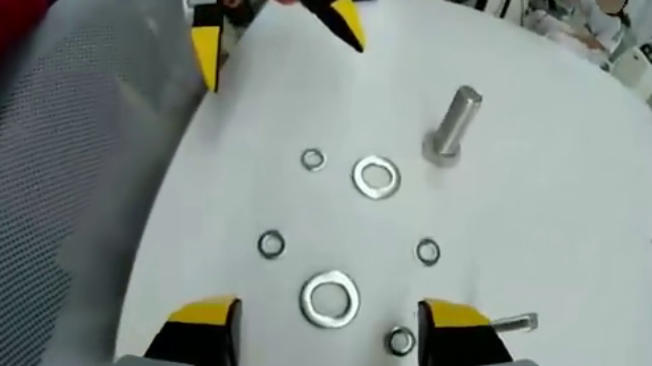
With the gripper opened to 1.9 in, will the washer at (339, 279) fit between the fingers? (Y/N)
Y
